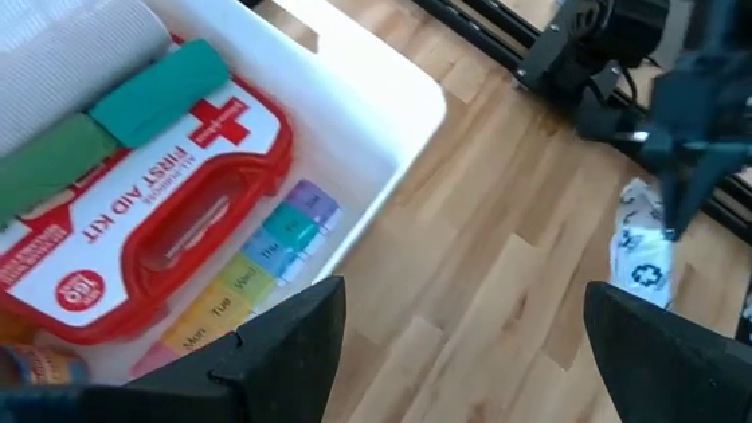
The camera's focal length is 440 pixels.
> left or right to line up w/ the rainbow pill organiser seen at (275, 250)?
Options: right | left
left
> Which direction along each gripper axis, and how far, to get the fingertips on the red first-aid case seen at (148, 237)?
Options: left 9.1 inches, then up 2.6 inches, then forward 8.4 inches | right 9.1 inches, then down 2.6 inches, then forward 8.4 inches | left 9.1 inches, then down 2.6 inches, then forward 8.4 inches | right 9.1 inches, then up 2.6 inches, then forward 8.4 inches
left 9.1 inches, then down 2.6 inches, then forward 8.4 inches
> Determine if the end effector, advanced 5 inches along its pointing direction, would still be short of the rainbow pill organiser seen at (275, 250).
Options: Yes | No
Yes
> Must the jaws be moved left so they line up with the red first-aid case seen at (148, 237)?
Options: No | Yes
Yes
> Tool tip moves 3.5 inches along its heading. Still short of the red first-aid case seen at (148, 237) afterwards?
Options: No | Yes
Yes
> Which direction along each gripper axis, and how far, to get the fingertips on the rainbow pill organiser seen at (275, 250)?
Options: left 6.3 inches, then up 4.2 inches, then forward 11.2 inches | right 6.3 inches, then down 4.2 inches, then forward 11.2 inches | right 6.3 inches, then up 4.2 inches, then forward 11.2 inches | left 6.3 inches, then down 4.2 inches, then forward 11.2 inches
left 6.3 inches, then down 4.2 inches, then forward 11.2 inches
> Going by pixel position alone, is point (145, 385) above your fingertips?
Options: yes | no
no
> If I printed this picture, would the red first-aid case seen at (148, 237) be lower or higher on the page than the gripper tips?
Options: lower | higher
higher
